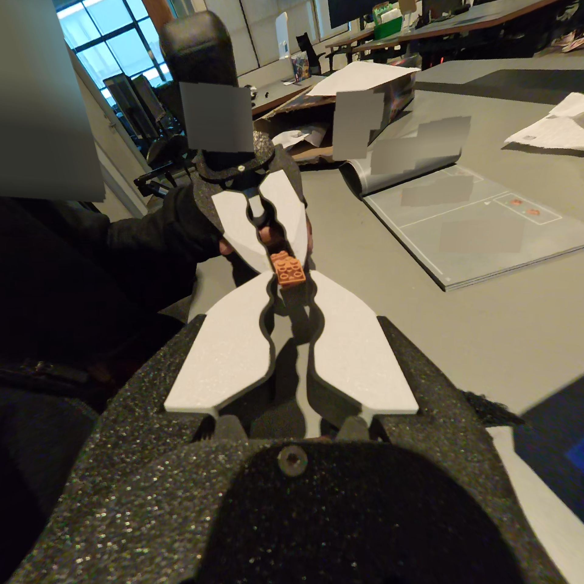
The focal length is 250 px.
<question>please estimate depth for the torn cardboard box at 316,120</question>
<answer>The torn cardboard box at 316,120 sits about 550 mm away.</answer>
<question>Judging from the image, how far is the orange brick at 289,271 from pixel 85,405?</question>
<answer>Looks like 188 mm.</answer>
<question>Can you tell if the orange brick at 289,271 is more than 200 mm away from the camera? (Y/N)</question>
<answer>N</answer>
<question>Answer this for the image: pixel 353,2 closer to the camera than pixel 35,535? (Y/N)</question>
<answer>N</answer>
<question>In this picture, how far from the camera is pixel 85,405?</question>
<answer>About 186 mm.</answer>
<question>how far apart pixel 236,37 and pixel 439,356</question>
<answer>I'd say 7070 mm.</answer>
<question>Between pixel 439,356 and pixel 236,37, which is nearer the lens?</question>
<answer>Should be pixel 439,356.</answer>
